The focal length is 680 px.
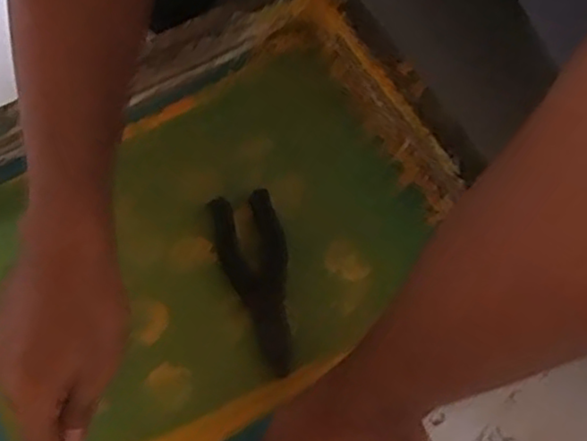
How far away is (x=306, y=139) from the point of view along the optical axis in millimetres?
594

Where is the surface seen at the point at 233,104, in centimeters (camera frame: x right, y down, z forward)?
(-5.4, -10.0, 59.0)

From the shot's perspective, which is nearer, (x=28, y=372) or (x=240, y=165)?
(x=28, y=372)

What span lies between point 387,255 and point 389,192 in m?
0.056

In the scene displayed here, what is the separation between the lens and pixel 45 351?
0.374 m

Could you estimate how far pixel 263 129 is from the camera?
59.1 centimetres

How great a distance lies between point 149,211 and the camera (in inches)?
21.30

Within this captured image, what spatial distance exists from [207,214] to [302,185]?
8.4 centimetres

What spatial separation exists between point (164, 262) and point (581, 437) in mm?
325

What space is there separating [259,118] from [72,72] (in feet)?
0.748

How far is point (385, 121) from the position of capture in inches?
23.58

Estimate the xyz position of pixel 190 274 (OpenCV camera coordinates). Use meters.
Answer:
(-0.082, 0.042, 0.534)

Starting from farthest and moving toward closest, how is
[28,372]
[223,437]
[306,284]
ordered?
[306,284] > [223,437] > [28,372]

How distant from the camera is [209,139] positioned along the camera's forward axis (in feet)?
1.887

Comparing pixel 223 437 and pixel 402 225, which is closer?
pixel 223 437

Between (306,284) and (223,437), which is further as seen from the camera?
(306,284)

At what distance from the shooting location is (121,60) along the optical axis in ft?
1.323

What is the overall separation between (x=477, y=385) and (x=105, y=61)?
27.3cm

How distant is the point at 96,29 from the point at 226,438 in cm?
29.4

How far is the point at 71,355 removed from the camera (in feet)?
1.248

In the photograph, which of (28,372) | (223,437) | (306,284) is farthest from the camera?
(306,284)

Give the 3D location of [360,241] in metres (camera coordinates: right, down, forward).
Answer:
(0.050, 0.017, 0.566)

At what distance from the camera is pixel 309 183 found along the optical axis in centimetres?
58.3
